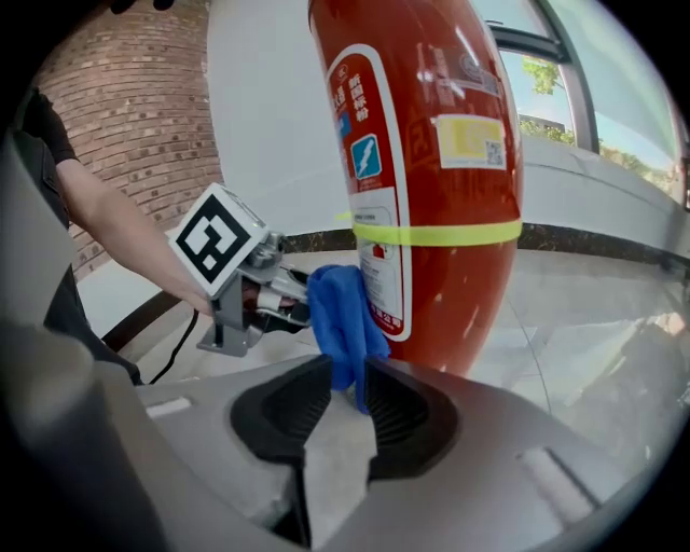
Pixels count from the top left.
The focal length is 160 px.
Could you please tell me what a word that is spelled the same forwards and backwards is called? A word that reads the same in both directions is called a palindrome.
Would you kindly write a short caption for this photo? A gripper holds a blue cloth against a red fire extinguisher in a bright room.
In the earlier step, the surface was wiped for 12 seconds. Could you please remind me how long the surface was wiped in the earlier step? 12 seconds
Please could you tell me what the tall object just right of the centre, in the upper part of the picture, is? It is a red fire extinguisher with labels and a yellow band around it.
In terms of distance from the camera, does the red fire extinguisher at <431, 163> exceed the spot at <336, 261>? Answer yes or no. no
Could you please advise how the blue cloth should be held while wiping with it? Grip it firmly, wipe gently
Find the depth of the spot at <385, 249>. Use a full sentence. The camera sees the spot at <385, 249> at a depth of 90 mm.
